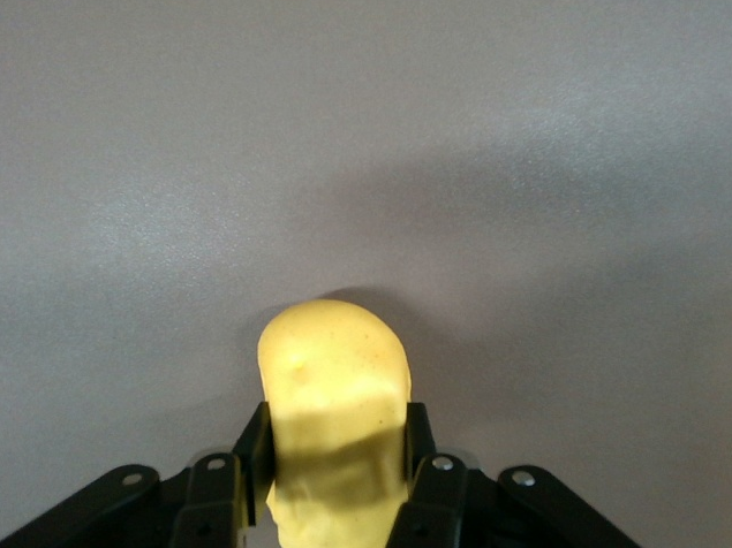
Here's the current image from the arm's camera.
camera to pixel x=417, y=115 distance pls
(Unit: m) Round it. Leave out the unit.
0.17
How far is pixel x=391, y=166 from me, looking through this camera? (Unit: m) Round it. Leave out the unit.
0.17
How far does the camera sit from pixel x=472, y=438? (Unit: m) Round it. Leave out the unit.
0.18
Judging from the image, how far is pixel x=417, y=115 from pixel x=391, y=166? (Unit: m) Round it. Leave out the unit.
0.02
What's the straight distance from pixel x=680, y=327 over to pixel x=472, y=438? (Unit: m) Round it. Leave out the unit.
0.10
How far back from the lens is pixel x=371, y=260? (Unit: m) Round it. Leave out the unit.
0.18
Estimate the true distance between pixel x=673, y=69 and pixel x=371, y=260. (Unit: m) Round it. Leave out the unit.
0.13
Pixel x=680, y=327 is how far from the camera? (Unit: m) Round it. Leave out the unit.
0.18
